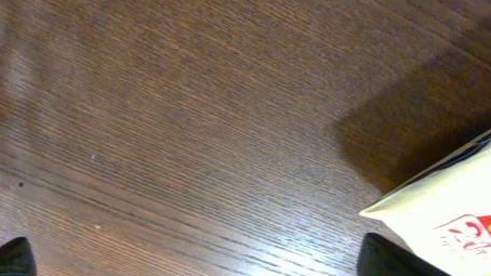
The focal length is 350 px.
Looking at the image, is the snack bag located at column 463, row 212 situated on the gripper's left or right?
right
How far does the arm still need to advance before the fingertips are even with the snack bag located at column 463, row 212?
5.8 cm
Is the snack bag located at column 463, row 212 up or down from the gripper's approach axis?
down
